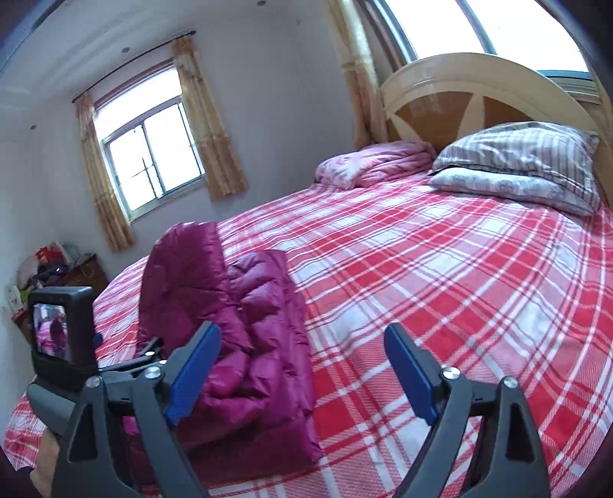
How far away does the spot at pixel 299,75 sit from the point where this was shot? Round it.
182 cm

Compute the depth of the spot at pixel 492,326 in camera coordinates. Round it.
17 cm

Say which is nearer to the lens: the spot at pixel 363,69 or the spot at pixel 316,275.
the spot at pixel 316,275

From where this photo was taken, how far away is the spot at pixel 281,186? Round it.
214 cm

